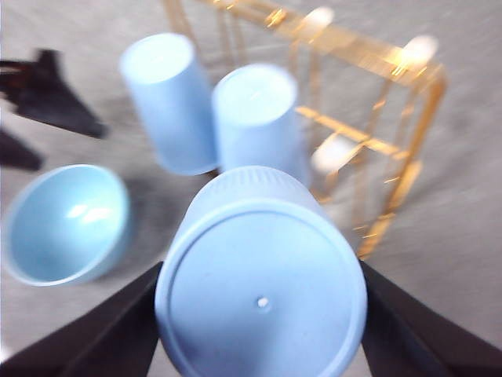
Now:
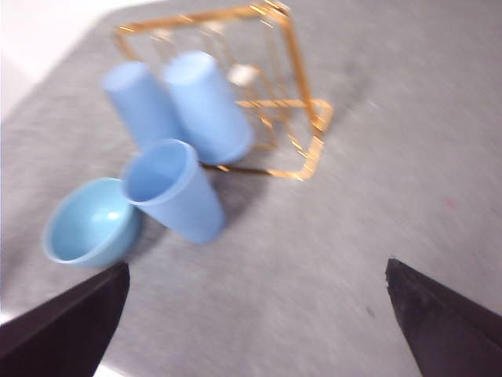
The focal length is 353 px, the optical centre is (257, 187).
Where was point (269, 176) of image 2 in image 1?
hidden
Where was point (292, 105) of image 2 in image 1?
[369, 145]
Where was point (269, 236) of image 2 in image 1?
hidden
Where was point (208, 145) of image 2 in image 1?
hidden
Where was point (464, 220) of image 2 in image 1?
out of view
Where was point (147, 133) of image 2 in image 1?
[172, 141]
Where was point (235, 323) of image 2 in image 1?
out of view
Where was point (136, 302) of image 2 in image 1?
hidden
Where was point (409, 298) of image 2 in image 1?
on the gripper
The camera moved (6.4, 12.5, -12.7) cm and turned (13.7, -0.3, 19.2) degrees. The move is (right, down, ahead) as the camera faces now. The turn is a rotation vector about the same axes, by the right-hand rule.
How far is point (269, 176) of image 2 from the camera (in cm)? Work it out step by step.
In image 1: hidden, so can't triangulate
Depth by eye ≈ 44.8 cm
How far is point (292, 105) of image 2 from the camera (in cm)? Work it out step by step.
In image 1: (369, 145)
Lens distortion: small
Without the rotation = (369, 145) rotated by (-13.7, 0.3, -19.2) degrees = (364, 194)
Shift in y = 194 − 105 = 89 px
Pixels from centre = 194 − 187 = 7 px
Depth = (focal length × move down − pixels from centre × move ahead) ÷ shift = (353 × 12.5 − 7 × (-12.7)) ÷ 89 = (4412.5 − (-88.9)) ÷ 89 = 4501.4 ÷ 89 = 50.6 cm
